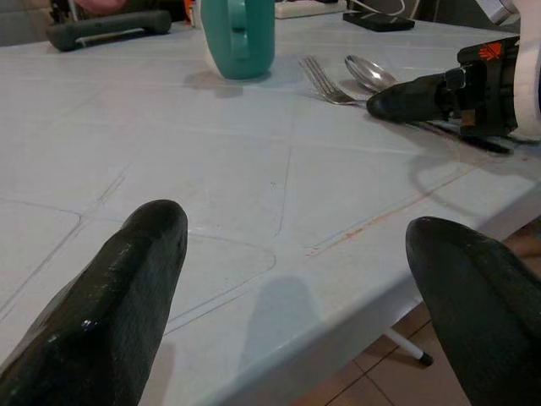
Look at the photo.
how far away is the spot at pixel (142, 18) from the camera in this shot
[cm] 60.6
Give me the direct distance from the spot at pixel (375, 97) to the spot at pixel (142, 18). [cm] 51.4
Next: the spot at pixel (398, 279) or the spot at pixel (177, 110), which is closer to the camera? spot at pixel (398, 279)
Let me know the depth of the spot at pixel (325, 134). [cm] 26.5
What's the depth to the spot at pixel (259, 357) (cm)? 12.3
